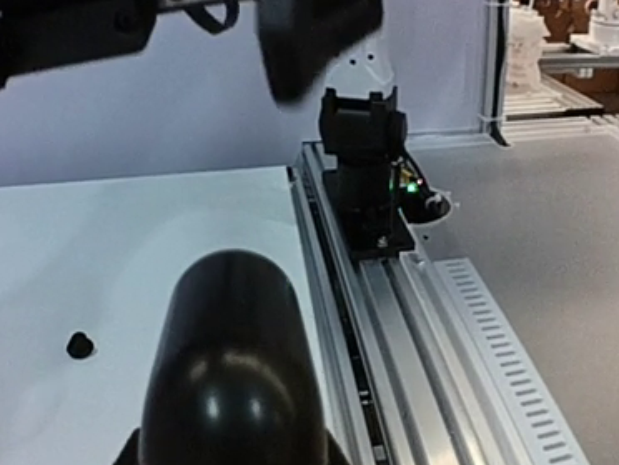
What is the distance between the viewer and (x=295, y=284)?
540 millimetres

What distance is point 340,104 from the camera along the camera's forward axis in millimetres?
551

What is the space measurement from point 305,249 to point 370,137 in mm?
133

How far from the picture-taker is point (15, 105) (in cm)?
72.8

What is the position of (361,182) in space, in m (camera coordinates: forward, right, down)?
(0.602, 0.056, -0.053)

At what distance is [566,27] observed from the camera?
1.25 metres

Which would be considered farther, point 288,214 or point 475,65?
point 475,65

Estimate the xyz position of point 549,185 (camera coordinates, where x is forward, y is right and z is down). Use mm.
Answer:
(695, 315, -53)

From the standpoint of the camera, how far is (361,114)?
0.55m

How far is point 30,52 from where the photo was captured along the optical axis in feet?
0.50

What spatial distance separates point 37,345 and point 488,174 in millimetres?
576

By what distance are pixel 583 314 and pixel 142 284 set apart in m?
0.42

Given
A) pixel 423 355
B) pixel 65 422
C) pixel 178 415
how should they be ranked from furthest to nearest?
1. pixel 423 355
2. pixel 65 422
3. pixel 178 415

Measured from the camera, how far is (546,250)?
1.862 feet

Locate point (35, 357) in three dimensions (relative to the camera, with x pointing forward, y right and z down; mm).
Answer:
(443, -232, 114)

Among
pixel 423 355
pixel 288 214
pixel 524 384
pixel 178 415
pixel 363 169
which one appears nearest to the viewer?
pixel 178 415

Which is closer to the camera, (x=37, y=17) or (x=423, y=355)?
(x=37, y=17)

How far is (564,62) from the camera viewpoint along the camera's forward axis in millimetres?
1178

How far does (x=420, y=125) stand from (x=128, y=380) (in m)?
0.59

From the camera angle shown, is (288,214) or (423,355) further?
(288,214)

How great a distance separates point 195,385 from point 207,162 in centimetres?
76.4

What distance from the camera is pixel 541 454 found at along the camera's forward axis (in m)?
0.35

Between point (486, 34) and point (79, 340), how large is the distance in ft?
2.23
